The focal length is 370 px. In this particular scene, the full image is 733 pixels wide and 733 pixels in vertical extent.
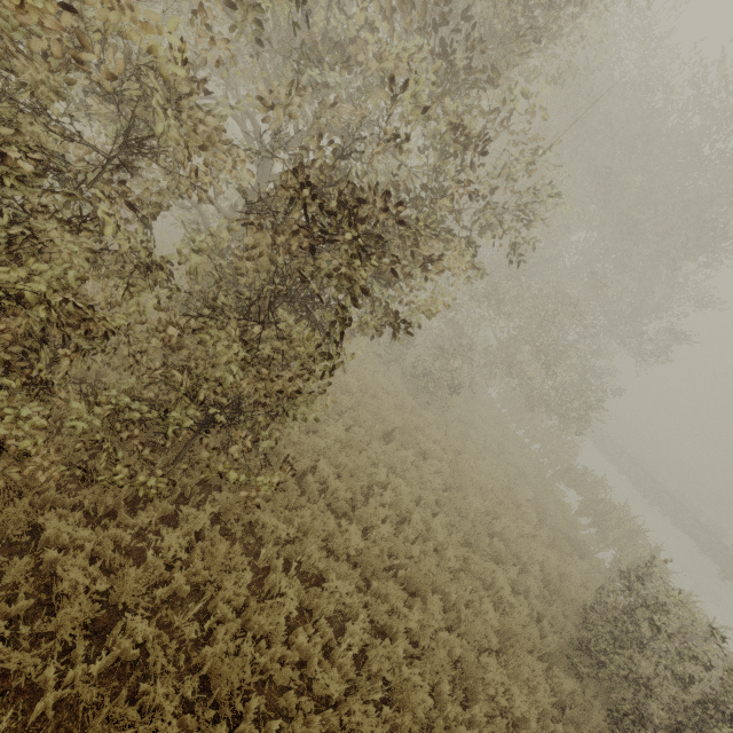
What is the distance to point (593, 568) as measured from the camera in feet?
41.8

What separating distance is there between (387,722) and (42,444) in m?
5.83

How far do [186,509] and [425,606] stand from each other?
15.5 feet

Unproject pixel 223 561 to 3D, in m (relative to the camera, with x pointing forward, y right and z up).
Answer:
(5.48, -2.13, -2.92)

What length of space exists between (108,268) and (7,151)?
1.74m

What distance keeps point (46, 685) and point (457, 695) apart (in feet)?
19.6

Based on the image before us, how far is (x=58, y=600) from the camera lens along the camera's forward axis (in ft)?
13.9

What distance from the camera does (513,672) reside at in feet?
23.9

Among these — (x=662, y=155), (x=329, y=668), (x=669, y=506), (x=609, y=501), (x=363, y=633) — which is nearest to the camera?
(x=329, y=668)

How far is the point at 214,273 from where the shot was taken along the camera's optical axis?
16.6 feet

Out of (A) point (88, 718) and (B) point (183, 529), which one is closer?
(A) point (88, 718)

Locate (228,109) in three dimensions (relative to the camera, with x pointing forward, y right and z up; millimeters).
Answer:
(3395, -1278, 2381)

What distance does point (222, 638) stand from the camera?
190 inches

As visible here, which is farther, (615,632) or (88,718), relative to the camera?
(615,632)

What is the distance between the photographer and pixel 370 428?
34.7 feet

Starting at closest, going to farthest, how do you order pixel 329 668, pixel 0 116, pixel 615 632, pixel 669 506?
pixel 0 116, pixel 329 668, pixel 615 632, pixel 669 506

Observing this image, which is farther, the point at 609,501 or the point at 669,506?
the point at 669,506

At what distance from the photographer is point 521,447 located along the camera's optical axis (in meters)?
19.2

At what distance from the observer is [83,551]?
4.65 metres

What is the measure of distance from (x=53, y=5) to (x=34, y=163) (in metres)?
0.90

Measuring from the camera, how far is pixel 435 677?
6.00 metres

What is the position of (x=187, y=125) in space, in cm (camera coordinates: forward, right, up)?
(332, -162, 219)
